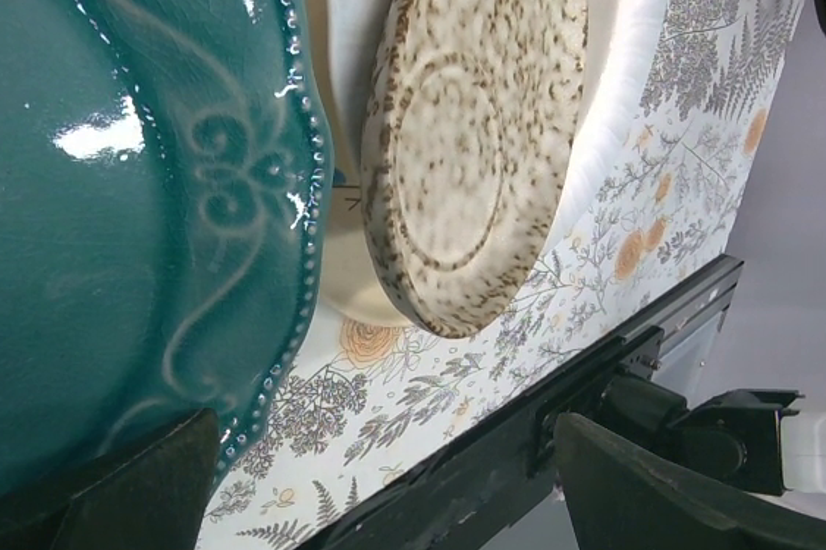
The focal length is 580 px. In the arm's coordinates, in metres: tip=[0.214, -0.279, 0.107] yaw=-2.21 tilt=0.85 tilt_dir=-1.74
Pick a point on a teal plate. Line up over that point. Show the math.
Teal plate: at (132, 144)
Going straight down, the gripper lands at: (206, 314)
Offset right in the image ≈ -0.034 m
Offset up in the image ≈ 0.069 m
Image right, in the arm's axes = (cos(yaw), sin(yaw)) = (cos(-2.21), sin(-2.21)) = (-0.597, -0.803)
Image up, in the arm's axes = (-sin(yaw), cos(yaw)) = (0.803, -0.597)
Move = offset right × image right + offset up × image up = -0.034 × (-0.597, -0.803) + 0.069 × (0.803, -0.597) = (0.076, -0.014) m
New position = tip + move = (0.214, -0.279) + (0.076, -0.014) = (0.290, -0.293) m
Length of the move = √(0.076² + (-0.014)²) = 0.077 m
Lined up to begin with (within 0.02 m)? 0.077 ≥ 0.02, so no
